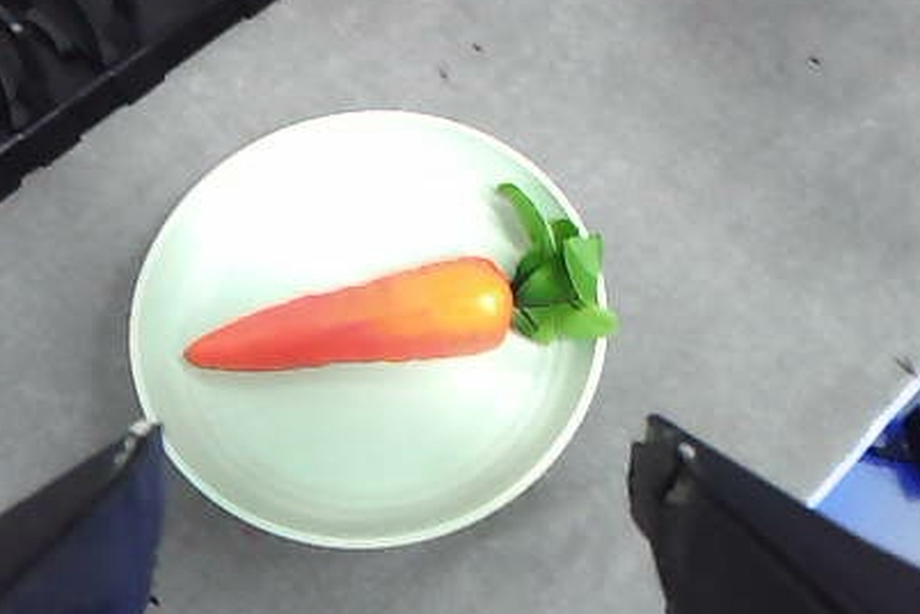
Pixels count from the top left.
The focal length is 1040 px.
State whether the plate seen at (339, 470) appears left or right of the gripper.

Left

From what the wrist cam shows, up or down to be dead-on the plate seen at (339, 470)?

Down

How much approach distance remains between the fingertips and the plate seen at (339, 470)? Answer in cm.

25.2 centimeters

